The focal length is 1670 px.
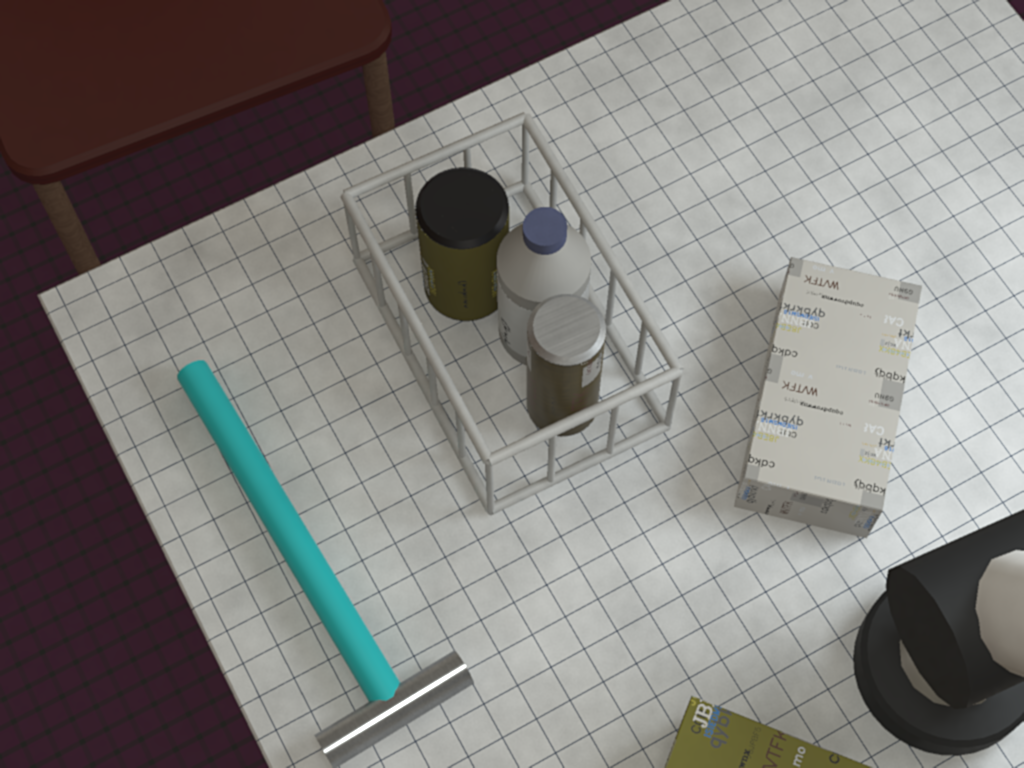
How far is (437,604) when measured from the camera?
3.854ft

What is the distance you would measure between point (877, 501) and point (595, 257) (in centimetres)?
29.6

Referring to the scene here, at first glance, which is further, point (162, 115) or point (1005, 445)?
point (162, 115)

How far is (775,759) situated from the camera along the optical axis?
1065mm

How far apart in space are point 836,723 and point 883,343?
0.27 m

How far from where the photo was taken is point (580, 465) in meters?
1.21

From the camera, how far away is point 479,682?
1152 millimetres

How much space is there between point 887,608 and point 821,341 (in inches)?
7.67

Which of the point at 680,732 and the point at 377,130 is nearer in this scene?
the point at 680,732

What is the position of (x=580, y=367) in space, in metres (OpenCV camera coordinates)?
(0.046, -0.011, 1.114)

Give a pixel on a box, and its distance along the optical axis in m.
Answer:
(830, 398), 1.173 m

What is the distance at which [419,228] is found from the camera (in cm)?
116.9

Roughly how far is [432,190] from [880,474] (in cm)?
36.9

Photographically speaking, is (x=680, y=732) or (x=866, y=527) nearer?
(x=680, y=732)

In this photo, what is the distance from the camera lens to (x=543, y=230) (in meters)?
1.12

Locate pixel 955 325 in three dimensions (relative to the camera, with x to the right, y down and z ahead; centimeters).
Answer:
(33.6, -4.4, 126.2)

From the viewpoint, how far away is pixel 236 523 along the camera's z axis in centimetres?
120.0

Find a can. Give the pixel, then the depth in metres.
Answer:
(564,360), 1.106 metres

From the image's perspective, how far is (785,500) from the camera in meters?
1.17
